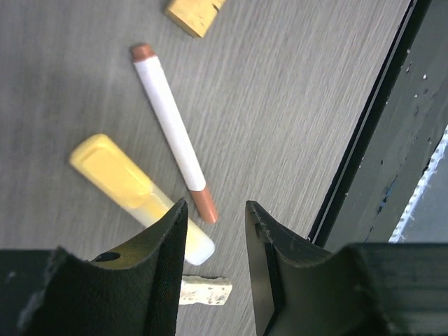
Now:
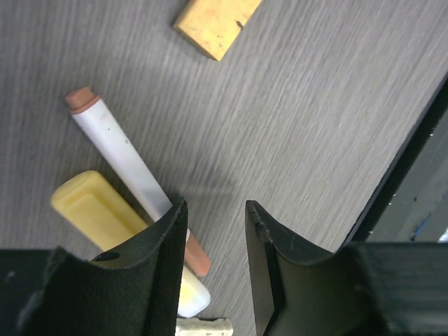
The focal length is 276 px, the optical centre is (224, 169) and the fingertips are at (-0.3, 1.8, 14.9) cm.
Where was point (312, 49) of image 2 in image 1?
[276, 29]
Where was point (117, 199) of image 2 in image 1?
[125, 157]
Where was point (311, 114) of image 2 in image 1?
[281, 84]
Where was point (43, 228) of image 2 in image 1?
[65, 185]
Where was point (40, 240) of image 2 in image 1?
[63, 196]
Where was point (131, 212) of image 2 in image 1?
[137, 169]
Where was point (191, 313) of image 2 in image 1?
[198, 261]
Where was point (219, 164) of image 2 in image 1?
[209, 126]
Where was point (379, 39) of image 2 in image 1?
[330, 20]
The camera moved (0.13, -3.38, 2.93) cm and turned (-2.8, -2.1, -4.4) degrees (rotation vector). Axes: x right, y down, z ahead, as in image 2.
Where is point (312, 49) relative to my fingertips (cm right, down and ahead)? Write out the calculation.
In image 1: (276, 29)
Lens distortion: small
Without the rotation = (276, 29) rotated by (2.8, 2.1, 4.4) degrees = (300, 15)
Disparity in y = 15 - 49 = -34 px
Pixels from centre = 15 - 169 = -154 px
Depth = (focal length * move down - pixels from centre * move ahead) / disparity = (276 * (-3.38) - (-154) * 2.93) / (-34) = (-932.88 - (-451.22)) / (-34) = -481.66 / (-34) = 14.2 cm
Right of the camera = (x - centre x) * depth / focal length = (312 - 224) * 14.2 / 276 = 4.5 cm
Down from the camera = (y - centre y) * depth / focal length = (49 - 169) * 14.2 / 276 = -6.2 cm
From the fingertips = (right, down, depth) - fingertips = (4.5, -6.2, 14.2) - (-0.3, 1.8, 14.9) = (4.8, -8.0, -0.7) cm
Would the fingertips close on that exact spot? no
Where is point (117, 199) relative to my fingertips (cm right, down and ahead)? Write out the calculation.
In image 1: (125, 157)
Lens distortion: small
Without the rotation = (125, 157) rotated by (2.8, 2.1, 4.4) degrees = (138, 137)
Disparity in y = 137 - 199 = -62 px
Pixels from centre = 137 - 169 = -32 px
Depth = (focal length * move down - pixels from centre * move ahead) / disparity = (276 * (-3.38) - (-32) * 2.93) / (-62) = (-932.88 - (-93.76)) / (-62) = -839.12 / (-62) = 13.5 cm
Right of the camera = (x - centre x) * depth / focal length = (117 - 224) * 13.5 / 276 = -5.2 cm
Down from the camera = (y - centre y) * depth / focal length = (199 - 169) * 13.5 / 276 = 1.5 cm
From the fingertips = (right, down, depth) - fingertips = (-5.2, 1.5, 13.5) - (-0.3, 1.8, 14.9) = (-4.9, -0.3, -1.4) cm
Would the fingertips close on that exact spot? maybe
